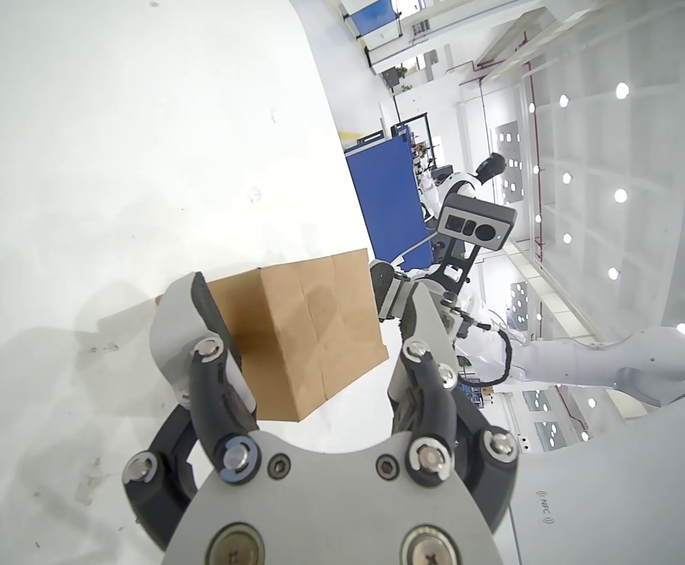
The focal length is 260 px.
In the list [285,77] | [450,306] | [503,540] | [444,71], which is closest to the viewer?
[450,306]

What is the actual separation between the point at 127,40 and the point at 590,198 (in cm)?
754.8

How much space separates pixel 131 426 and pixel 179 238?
118 mm

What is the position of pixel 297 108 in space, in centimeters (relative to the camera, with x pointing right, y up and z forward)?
(-5.8, 29.0, 40.0)

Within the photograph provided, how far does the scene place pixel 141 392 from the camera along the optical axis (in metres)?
0.14

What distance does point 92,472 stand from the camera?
10.9cm

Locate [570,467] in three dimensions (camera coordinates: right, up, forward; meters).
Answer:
(0.331, -0.249, 0.324)

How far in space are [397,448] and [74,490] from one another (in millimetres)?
146

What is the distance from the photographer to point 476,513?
0.05m

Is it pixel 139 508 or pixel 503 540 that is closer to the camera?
pixel 139 508

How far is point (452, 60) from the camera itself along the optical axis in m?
5.94

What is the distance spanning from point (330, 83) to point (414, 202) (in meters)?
3.08

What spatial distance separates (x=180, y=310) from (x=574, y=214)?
803.2 cm

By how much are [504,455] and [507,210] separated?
23.5 cm

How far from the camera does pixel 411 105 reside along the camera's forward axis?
249.20 inches

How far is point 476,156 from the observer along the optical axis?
21.176 feet

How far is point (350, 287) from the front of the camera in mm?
173

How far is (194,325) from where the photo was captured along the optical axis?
0.277 ft

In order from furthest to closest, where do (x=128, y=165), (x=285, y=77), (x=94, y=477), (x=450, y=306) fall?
1. (x=285, y=77)
2. (x=450, y=306)
3. (x=128, y=165)
4. (x=94, y=477)

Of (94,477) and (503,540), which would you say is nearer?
(94,477)

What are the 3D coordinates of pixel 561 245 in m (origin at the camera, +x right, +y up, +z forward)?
(5.778, 1.121, 6.223)

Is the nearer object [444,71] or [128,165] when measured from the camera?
[128,165]

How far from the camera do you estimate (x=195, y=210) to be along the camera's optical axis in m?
0.19
